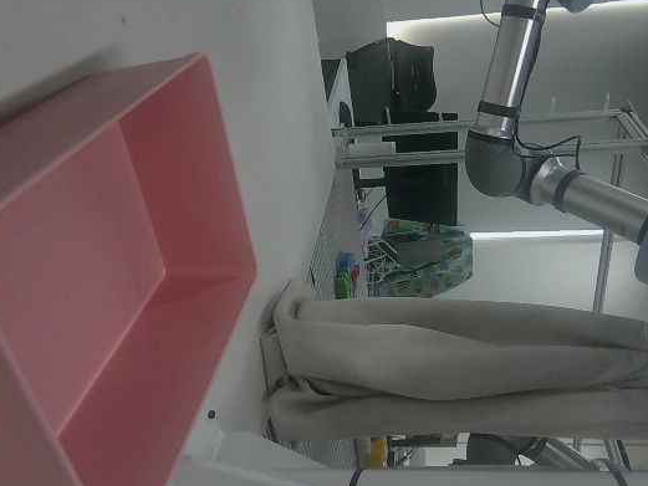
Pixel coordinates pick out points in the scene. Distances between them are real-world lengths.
**Question:** How far is pixel (524, 328) away from pixel (184, 16)?
**Answer:** I'd say 71.1cm.

**Question:** Straight-line distance, pixel (118, 129) to pixel (608, 399)?
**Answer:** approx 81.8cm

**Question:** Give me the range from the camera to pixel (184, 16).
**Answer:** Maybe 69.7cm.

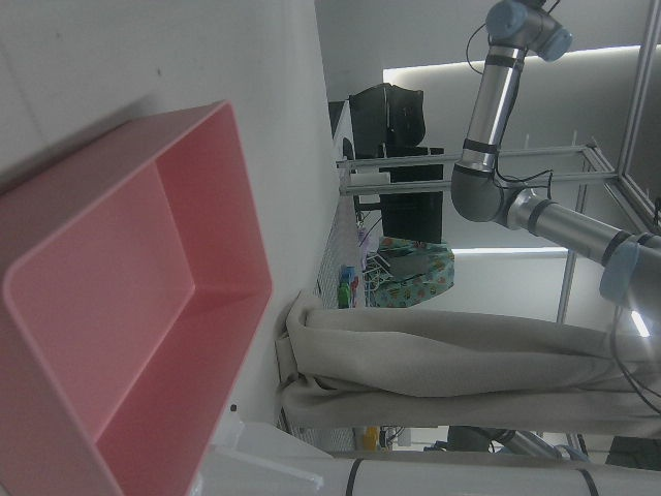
**Question:** How far is pixel (134, 98) away from pixel (297, 141)?
**Answer:** I'd say 66.5cm.

**Question:** Straight-line distance, pixel (530, 193) to pixel (125, 188)?
**Answer:** approx 96.5cm

**Question:** Give me the range from the camera to pixel (134, 98).
**Answer:** Maybe 48.8cm.

